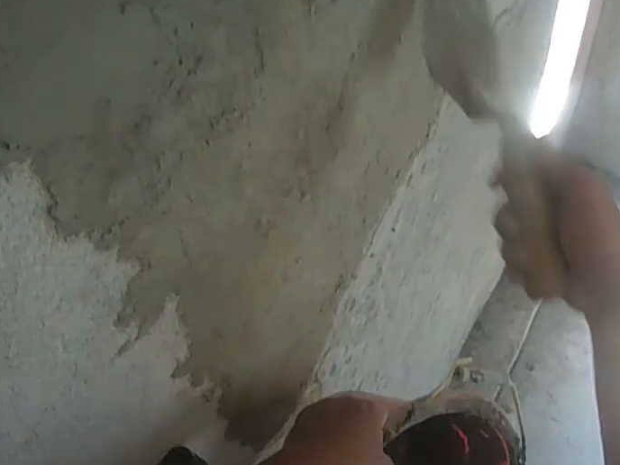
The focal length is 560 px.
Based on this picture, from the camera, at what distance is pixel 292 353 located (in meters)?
0.580

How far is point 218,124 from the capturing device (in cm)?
30.7

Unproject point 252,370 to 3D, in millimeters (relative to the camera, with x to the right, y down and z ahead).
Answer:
(-54, 128, 504)

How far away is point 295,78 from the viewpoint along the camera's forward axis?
1.147 ft

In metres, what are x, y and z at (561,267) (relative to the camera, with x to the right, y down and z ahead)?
(0.171, 0.022, 0.350)

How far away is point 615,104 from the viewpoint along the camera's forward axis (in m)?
2.307

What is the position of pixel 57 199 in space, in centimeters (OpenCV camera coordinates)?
(-11.1, -1.6, 22.8)

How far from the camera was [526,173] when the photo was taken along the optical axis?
0.359 metres

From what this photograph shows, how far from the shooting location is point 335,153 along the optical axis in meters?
0.449

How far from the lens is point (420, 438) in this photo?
0.674 m

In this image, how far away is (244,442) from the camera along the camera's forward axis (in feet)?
1.891

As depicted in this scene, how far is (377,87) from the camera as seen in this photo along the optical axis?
1.520 feet
